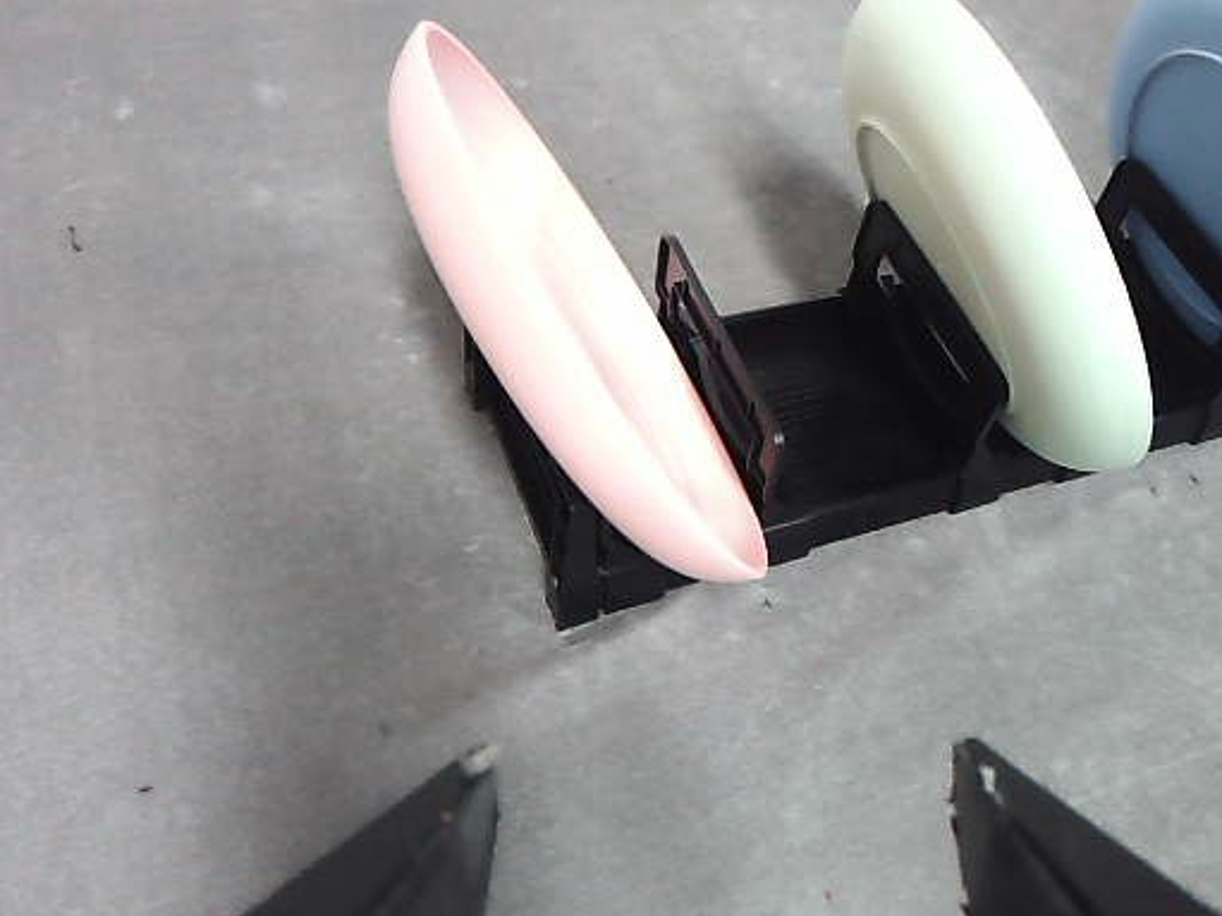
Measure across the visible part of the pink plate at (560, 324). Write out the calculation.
Physical size ≈ 16.9 cm
Opposite edges: (401, 55), (716, 580)
Apparent size = sqrt((716 - 401)^2 + (580 - 55)^2) = 612 px
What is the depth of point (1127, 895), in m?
0.087
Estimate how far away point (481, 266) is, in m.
0.270
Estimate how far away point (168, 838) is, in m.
0.336
